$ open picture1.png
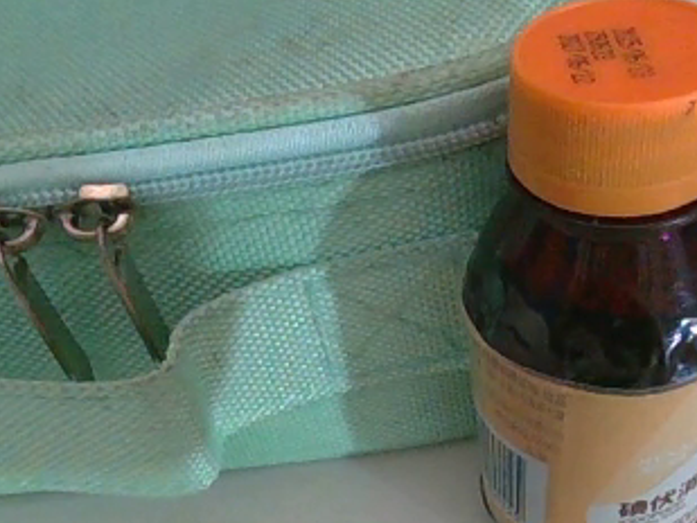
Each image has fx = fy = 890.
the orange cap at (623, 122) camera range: 10.4 cm
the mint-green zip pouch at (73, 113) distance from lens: 14.4 cm
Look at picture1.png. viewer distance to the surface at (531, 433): 13.5 cm
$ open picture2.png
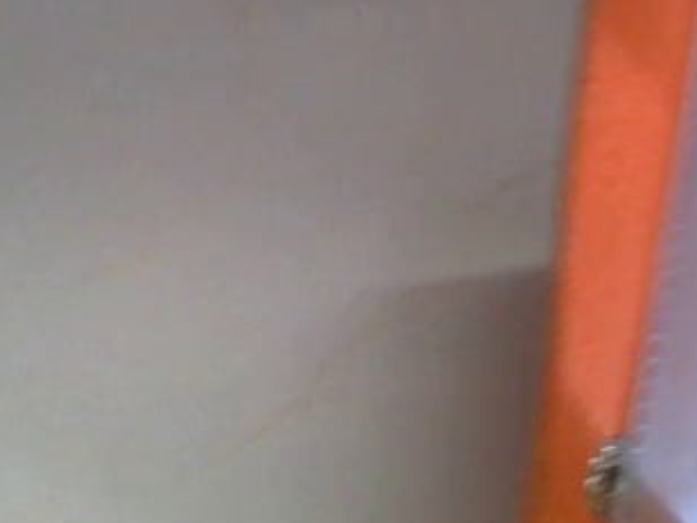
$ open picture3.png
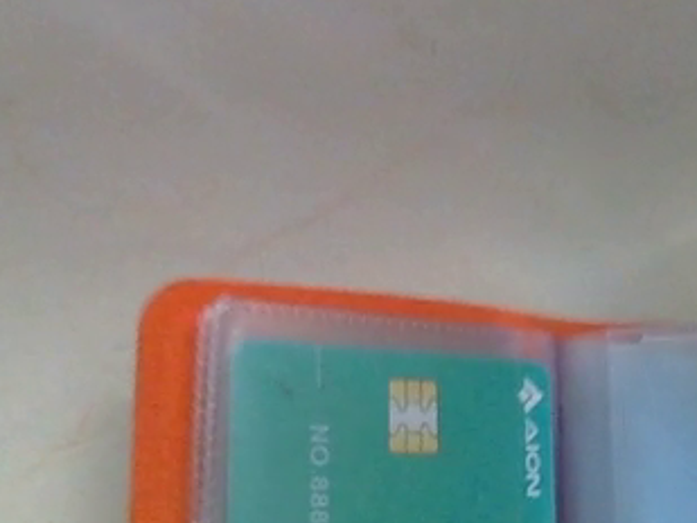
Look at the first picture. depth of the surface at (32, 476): 16.6 cm
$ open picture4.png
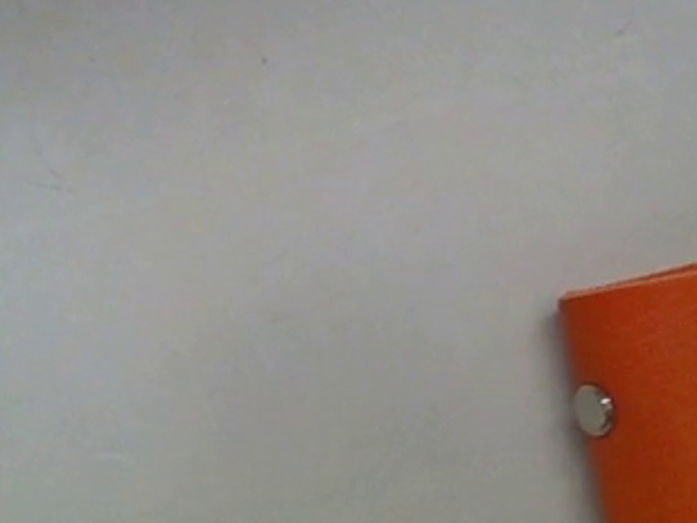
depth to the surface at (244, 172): 11.4 cm
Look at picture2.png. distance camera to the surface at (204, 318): 11.6 cm
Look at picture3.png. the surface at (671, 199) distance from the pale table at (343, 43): 6.9 cm
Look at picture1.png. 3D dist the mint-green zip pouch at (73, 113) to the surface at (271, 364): 5.2 cm
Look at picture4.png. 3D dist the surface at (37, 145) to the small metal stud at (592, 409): 7.6 cm
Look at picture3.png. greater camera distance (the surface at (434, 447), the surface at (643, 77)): the surface at (643, 77)
